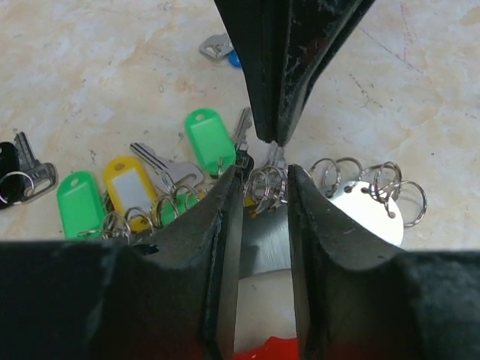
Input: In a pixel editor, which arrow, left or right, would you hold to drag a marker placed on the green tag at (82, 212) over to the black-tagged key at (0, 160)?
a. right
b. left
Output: b. left
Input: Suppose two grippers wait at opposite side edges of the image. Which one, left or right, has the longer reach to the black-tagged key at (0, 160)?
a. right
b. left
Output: a. right
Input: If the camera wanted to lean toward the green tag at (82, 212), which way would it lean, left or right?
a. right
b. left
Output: b. left
